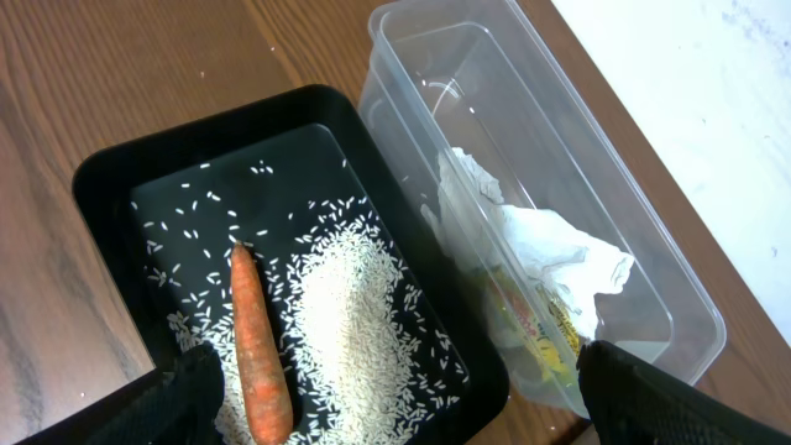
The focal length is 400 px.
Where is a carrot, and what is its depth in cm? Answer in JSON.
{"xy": [267, 402], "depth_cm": 23.9}
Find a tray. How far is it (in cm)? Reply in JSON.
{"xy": [278, 155], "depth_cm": 31.8}
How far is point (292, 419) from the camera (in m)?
0.25
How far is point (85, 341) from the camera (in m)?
0.25
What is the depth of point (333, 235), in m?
0.31
